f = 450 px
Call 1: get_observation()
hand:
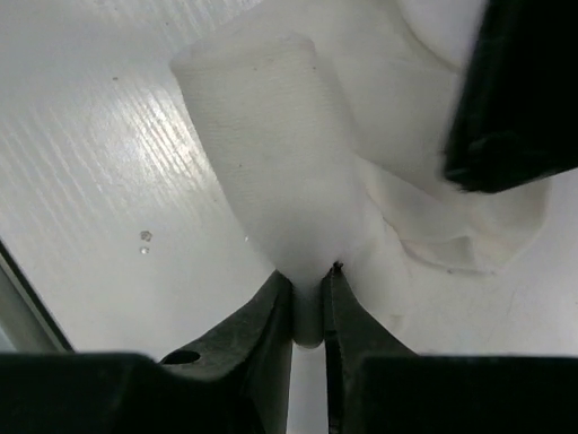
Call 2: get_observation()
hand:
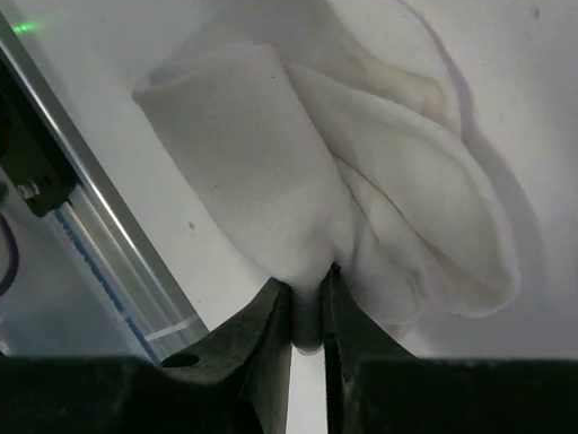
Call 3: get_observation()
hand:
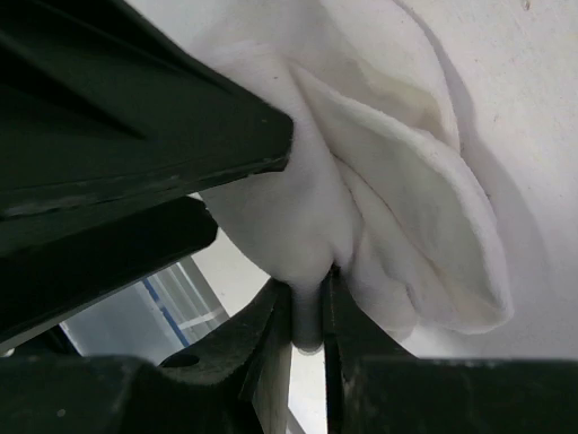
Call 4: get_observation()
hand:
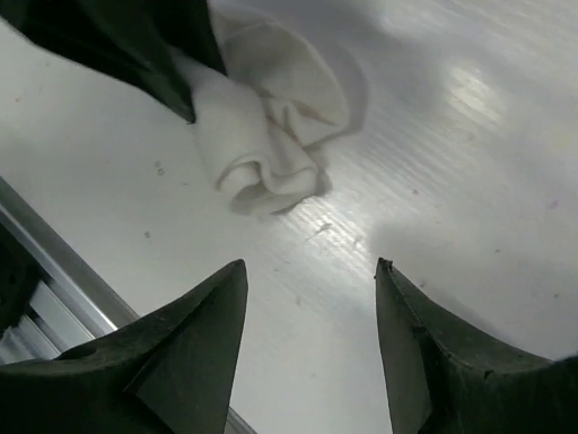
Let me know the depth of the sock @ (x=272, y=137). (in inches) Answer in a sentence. The sock @ (x=272, y=137) is at a depth of 8.6 in.
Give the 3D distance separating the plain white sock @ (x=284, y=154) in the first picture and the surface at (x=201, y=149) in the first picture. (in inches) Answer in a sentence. Measured in 3D, the distance from the plain white sock @ (x=284, y=154) in the first picture to the surface at (x=201, y=149) in the first picture is 1.8 in.
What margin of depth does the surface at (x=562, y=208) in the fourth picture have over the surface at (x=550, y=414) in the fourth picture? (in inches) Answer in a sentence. Behind the surface at (x=550, y=414) in the fourth picture, at a greater camera distance, sits the surface at (x=562, y=208) in the fourth picture, by 5.3 in.
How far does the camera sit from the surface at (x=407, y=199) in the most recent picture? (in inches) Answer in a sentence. The camera sees the surface at (x=407, y=199) in the most recent picture at a depth of 7.9 in.
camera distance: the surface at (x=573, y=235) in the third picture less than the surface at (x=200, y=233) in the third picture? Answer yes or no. yes
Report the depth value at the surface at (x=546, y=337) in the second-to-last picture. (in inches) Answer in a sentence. Along the camera's viewing axis, the surface at (x=546, y=337) in the second-to-last picture is 4.6 in out.
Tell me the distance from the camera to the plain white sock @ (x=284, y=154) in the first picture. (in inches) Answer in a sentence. The plain white sock @ (x=284, y=154) in the first picture sits 4.9 in from the camera.
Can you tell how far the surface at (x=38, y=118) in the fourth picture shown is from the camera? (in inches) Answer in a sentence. The z-distance from the camera to the surface at (x=38, y=118) in the fourth picture shown is 12.4 in.
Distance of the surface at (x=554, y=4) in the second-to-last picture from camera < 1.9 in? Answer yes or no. no
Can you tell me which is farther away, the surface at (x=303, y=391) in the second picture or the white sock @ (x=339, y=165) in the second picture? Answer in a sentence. Of the surface at (x=303, y=391) in the second picture and the white sock @ (x=339, y=165) in the second picture, the one sitting further away is the surface at (x=303, y=391) in the second picture.
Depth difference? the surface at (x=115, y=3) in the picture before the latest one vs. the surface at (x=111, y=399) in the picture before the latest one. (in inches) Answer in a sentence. Subtracting the depth of the surface at (x=111, y=399) in the picture before the latest one from that of the surface at (x=115, y=3) in the picture before the latest one gives 2.0 in.
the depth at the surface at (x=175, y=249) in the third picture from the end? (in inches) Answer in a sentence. Judging by eye, the surface at (x=175, y=249) in the third picture from the end is 9.5 in from the camera.
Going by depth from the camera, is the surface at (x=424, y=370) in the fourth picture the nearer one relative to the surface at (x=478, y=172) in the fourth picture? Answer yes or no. yes
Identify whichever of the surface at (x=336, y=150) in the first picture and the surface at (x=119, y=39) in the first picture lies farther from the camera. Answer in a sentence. Of the surface at (x=336, y=150) in the first picture and the surface at (x=119, y=39) in the first picture, the more remote from the camera is the surface at (x=119, y=39) in the first picture.
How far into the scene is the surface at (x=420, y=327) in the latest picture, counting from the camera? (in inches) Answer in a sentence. The picture puts the surface at (x=420, y=327) in the latest picture at a depth of 3.5 in.
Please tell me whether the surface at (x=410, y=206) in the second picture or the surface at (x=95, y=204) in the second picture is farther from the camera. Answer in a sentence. Of the surface at (x=410, y=206) in the second picture and the surface at (x=95, y=204) in the second picture, the camera is farther from the surface at (x=95, y=204) in the second picture.
